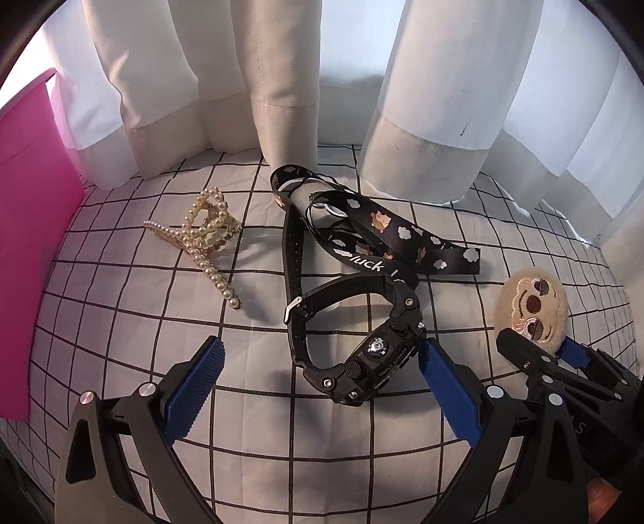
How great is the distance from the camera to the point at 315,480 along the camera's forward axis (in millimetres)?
102

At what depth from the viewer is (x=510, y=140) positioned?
0.635ft

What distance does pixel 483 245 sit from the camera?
19.2 centimetres

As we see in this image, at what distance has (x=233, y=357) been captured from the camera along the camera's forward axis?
135 millimetres

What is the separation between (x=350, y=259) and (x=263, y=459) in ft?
0.439

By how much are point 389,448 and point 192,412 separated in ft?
0.361

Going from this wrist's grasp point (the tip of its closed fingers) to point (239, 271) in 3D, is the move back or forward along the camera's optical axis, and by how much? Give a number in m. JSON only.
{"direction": "forward", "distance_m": 0.032}

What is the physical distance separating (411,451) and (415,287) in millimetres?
106

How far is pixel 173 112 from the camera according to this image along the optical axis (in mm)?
166

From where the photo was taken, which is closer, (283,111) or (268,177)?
(283,111)

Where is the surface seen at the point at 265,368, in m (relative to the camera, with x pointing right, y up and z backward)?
(-0.033, -0.058, -0.134)

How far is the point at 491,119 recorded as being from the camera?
126 millimetres

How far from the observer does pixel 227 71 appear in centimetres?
14.7

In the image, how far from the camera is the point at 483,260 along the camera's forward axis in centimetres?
18.3

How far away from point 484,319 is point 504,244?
9.3 cm

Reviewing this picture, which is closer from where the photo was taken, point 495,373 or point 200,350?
point 200,350

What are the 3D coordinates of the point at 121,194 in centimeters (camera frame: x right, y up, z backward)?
(-22.2, 8.3, -19.8)

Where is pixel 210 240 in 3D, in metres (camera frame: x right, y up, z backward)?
(-0.081, 0.021, -0.167)

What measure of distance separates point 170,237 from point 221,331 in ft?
0.259

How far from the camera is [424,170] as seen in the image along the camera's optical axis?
6.71 inches

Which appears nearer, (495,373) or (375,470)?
(375,470)

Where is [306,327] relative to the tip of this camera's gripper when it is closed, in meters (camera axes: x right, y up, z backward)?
(-0.009, 0.000, -0.017)

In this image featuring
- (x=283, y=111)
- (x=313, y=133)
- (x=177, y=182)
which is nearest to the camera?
(x=283, y=111)

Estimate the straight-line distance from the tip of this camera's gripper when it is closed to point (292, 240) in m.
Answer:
0.066

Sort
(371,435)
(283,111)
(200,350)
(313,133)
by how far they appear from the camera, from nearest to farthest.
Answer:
(200,350) < (371,435) < (283,111) < (313,133)

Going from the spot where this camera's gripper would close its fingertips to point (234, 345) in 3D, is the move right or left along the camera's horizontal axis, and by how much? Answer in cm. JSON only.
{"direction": "left", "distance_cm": 5.3}

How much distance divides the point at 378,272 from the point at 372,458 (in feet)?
0.361
